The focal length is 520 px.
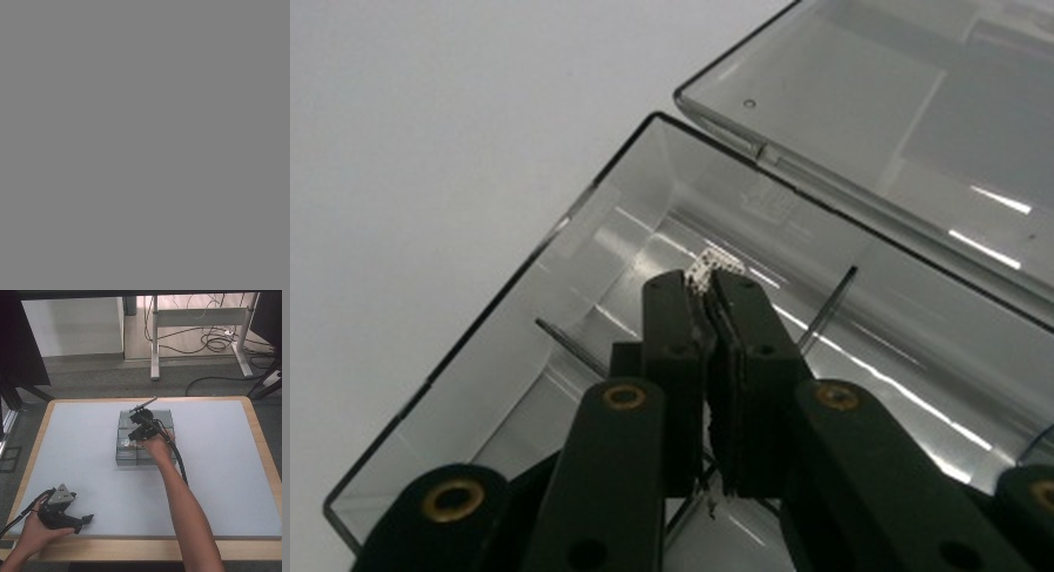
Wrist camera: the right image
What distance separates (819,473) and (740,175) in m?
0.085

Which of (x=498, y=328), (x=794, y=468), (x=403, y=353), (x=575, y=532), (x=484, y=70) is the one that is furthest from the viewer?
(x=484, y=70)

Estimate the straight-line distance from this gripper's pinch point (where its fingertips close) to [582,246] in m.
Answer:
0.042

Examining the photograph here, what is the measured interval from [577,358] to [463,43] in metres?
0.150

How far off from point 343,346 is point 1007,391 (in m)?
0.205

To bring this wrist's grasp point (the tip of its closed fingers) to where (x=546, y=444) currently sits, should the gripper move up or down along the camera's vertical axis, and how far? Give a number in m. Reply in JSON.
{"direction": "down", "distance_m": 0.041}

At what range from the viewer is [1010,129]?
164 millimetres

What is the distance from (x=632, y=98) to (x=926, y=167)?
0.339 feet

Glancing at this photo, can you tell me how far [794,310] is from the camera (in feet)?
0.497

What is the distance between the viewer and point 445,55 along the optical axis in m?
0.215

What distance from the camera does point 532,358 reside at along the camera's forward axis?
150 mm

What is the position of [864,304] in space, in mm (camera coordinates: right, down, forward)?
(53, 5, 145)

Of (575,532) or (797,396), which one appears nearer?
(575,532)

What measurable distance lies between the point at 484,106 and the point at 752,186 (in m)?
0.126

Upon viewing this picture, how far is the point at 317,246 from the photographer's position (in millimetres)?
192

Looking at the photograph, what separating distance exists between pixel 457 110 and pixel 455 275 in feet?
0.234

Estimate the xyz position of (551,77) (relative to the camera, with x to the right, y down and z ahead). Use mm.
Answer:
(-48, -82, 202)

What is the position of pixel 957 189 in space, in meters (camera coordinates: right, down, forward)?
(0.086, -0.029, 0.160)

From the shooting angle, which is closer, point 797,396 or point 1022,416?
point 797,396

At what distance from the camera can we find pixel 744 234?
0.160 meters

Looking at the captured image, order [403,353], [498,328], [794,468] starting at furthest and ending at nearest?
[403,353], [498,328], [794,468]

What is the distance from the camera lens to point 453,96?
20.6cm

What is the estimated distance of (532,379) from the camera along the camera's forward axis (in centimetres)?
15.6

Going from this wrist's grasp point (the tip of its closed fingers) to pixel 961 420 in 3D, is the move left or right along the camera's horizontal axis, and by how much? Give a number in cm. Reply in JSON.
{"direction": "right", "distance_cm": 7.0}

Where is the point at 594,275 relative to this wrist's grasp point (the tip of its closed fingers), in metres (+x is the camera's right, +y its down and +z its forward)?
(-0.028, -0.010, 0.039)

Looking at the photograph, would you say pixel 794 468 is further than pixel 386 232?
No

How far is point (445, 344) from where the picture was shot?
0.560ft
